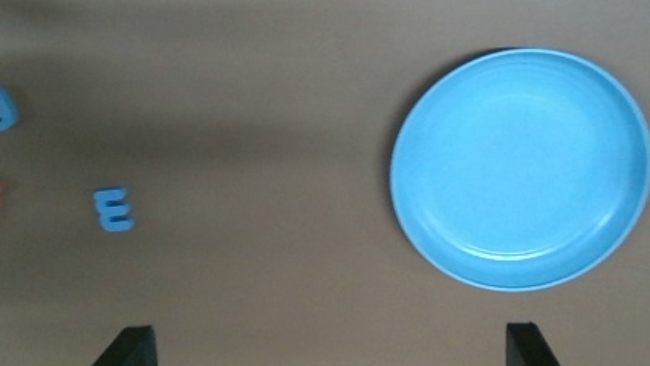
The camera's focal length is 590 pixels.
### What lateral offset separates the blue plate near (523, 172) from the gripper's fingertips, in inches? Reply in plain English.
The sideways correction needed to align the end effector with the blue plate near (523, 172) is 5.3 in right.

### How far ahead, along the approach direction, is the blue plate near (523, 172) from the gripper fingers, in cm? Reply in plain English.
Along the tool axis, the blue plate near (523, 172) sits beyond the tool tip by 30.2 cm.

